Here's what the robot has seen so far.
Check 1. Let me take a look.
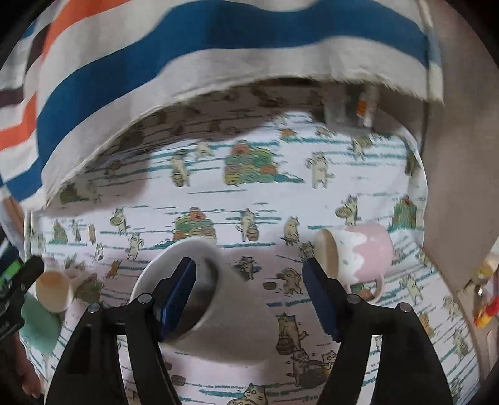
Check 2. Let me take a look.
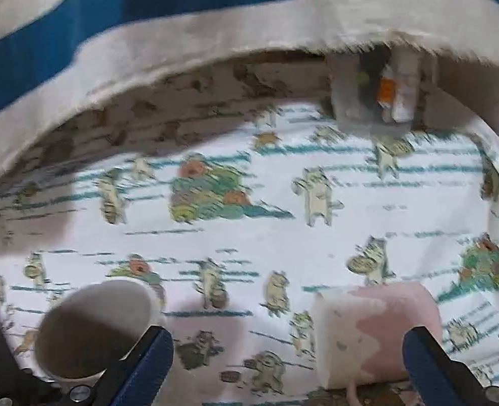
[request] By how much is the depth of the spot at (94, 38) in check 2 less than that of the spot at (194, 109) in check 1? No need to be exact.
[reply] 7 inches
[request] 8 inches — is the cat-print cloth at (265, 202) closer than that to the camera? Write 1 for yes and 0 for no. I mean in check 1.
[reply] 0
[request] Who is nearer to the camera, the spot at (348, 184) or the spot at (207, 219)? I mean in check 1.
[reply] The spot at (348, 184)
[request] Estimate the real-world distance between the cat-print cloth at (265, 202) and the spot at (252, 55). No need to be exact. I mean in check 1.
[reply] 8 inches
